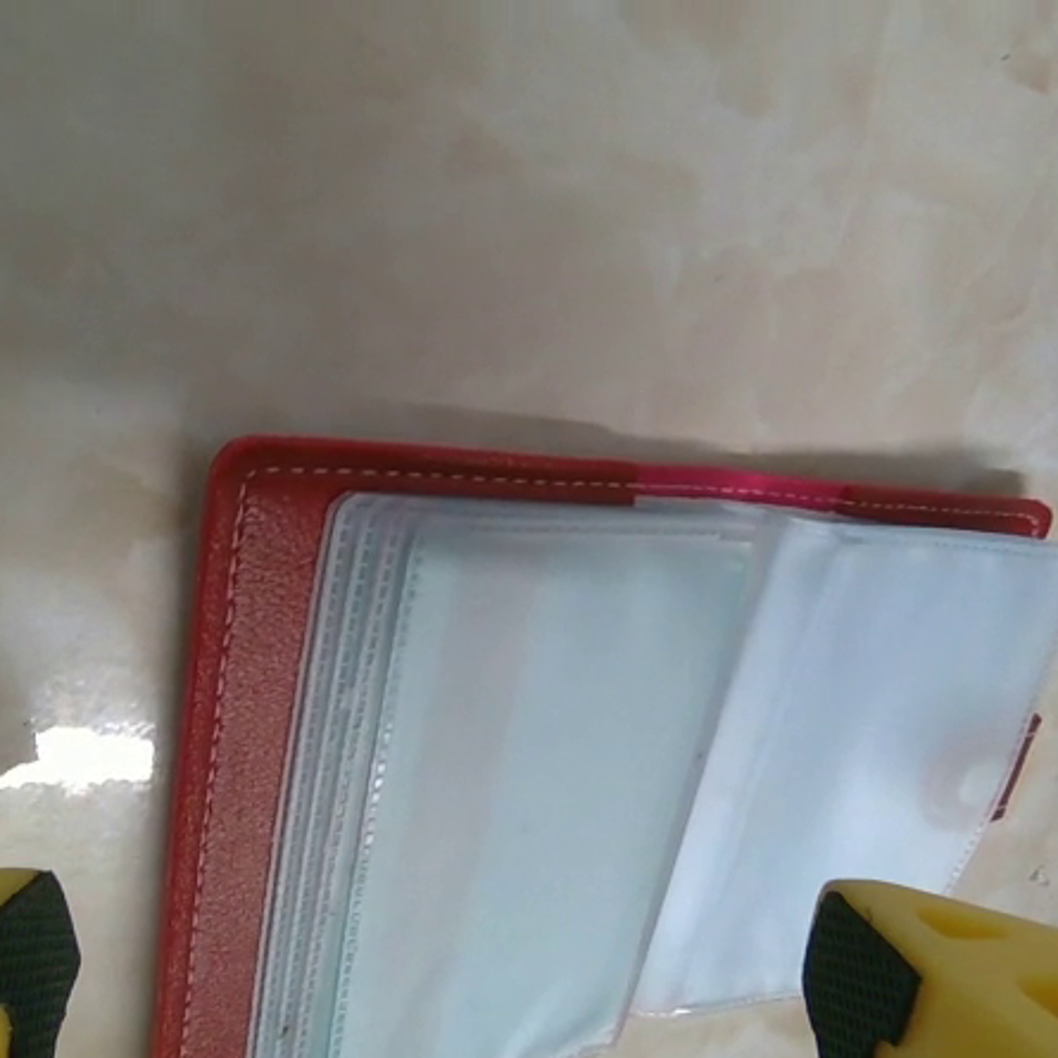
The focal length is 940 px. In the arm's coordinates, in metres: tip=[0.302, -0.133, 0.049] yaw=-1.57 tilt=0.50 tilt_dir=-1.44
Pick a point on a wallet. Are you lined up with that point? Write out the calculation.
Wallet: pixel (219, 785)
Going straight down, the gripper lands at: (335, 787)
Offset right in the image ≈ -0.013 m
Offset up in the image ≈ 0.002 m
Image right, in the arm's axes = (cos(yaw), sin(yaw)) = (cos(-1.57), sin(-1.57)) = (0.001, -1.000)
Image up, in the arm's axes = (-sin(yaw), cos(yaw)) = (1.000, 0.001)
Move = offset right × image right + offset up × image up = -0.013 × (0.001, -1.000) + 0.002 × (1.000, 0.001) = (0.002, 0.013) m
New position = tip + move = (0.302, -0.133) + (0.002, 0.013) = (0.304, -0.120) m
Length of the move = √(0.002² + 0.013²) = 0.013 m
Lined up (within 0.02 m)? 0.013 < 0.02, so yes
